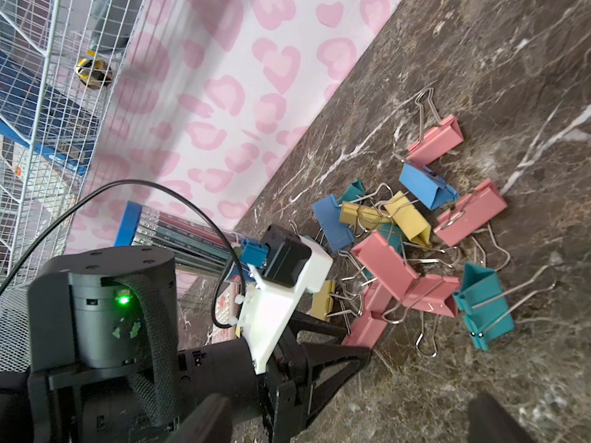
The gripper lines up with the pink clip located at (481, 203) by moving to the right.
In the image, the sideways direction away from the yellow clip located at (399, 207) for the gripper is left.
